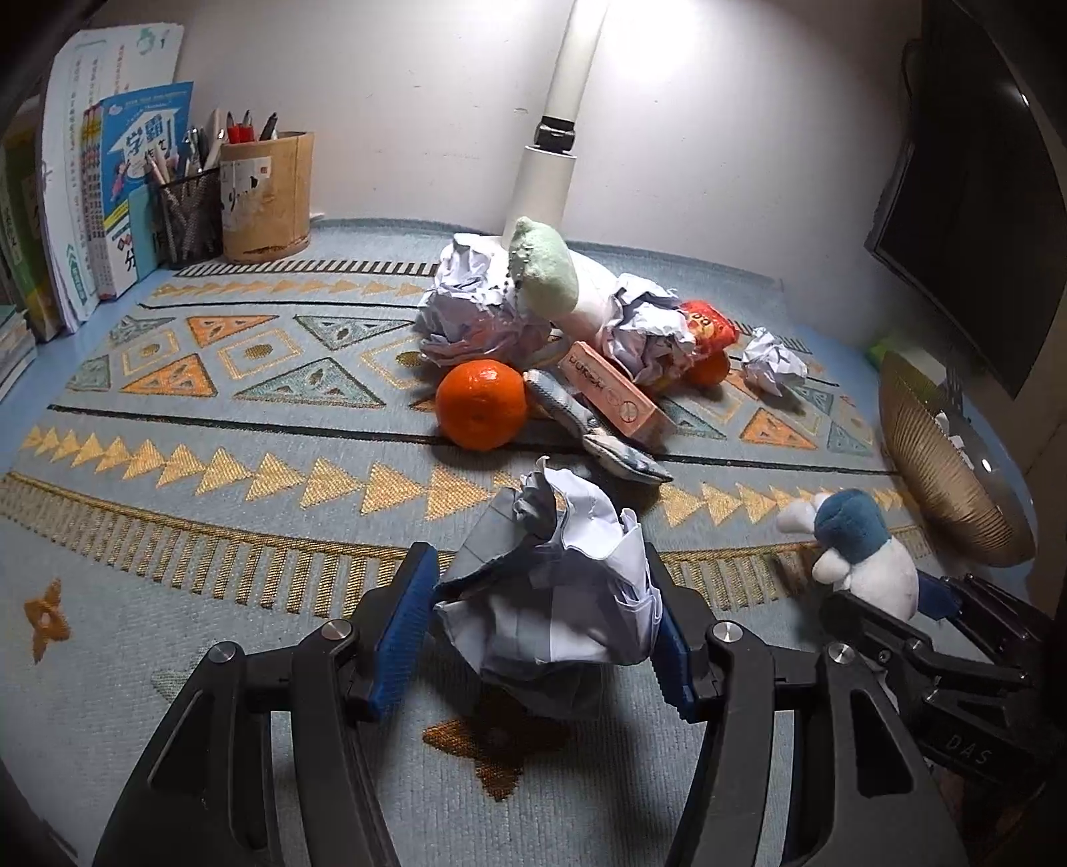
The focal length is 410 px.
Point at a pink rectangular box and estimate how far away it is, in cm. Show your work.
Location: (627, 407)
Edges: (600, 412), (629, 381)
Size in pixels = √((629 − 600)² + (412 − 381)²) = 42 px
True size ≈ 2.0 cm
Distance from the camera = focal length × true size ÷ size in pixels = 410 × 2.0 ÷ 42 = 19.5 cm
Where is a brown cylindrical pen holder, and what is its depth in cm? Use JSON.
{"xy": [265, 185], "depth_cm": 24.3}
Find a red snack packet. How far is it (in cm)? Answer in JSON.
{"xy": [713, 332], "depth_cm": 23.5}
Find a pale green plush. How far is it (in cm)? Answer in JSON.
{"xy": [539, 257], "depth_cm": 17.3}
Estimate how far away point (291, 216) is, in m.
0.28
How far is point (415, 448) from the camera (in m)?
0.18
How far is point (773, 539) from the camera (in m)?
0.18
